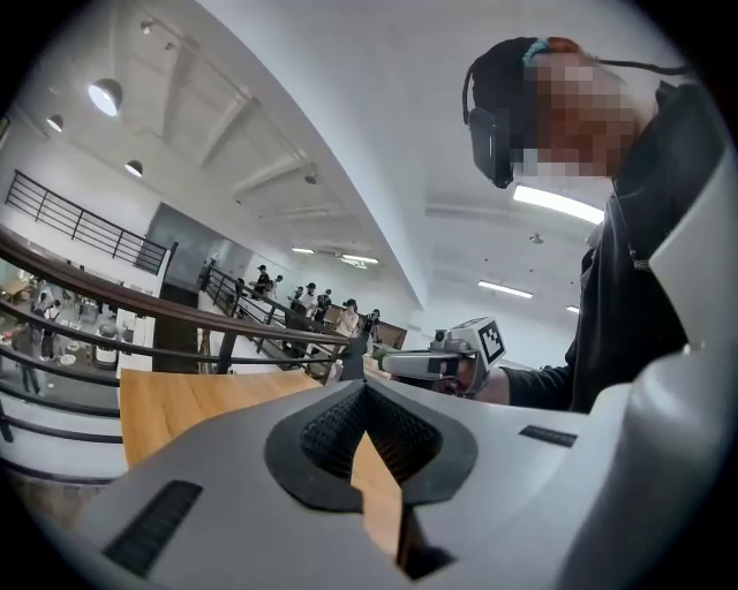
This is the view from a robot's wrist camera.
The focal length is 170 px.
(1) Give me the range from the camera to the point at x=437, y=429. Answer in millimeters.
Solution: Close to 61 millimeters.
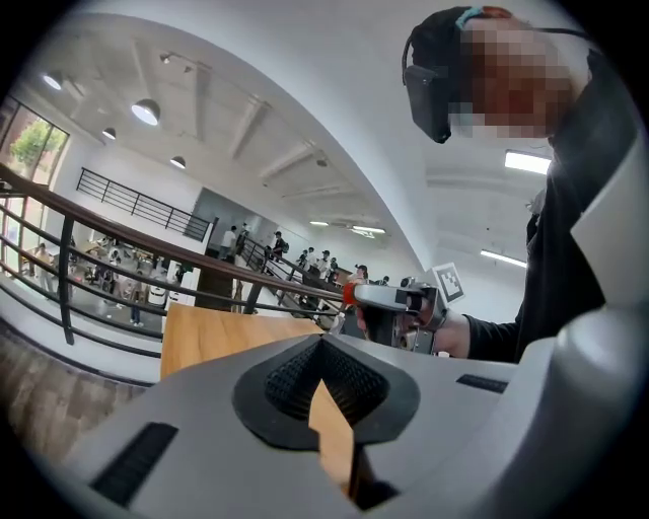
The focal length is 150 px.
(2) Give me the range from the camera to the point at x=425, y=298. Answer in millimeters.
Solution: Close to 206 millimeters.
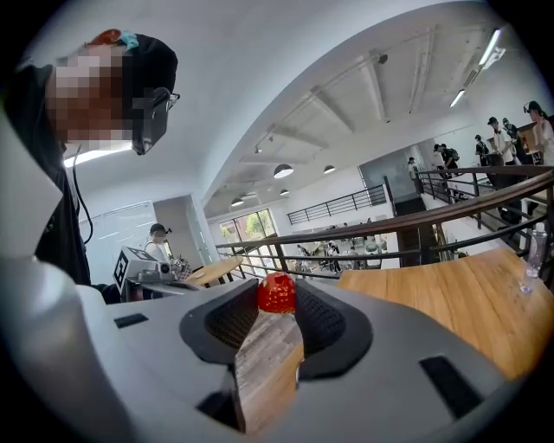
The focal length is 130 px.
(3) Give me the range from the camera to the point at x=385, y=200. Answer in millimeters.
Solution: Close to 3280 millimeters.
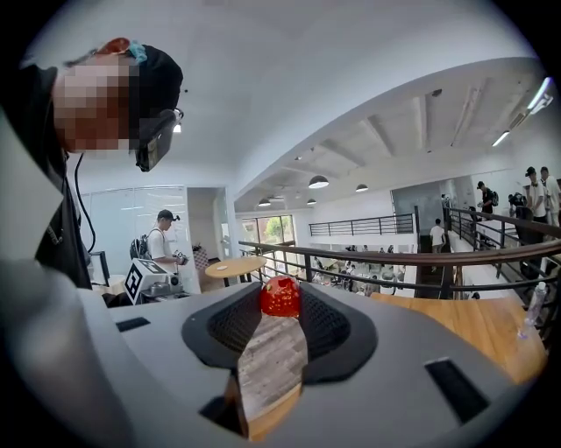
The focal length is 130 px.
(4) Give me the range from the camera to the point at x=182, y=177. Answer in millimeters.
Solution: Close to 1805 millimeters.
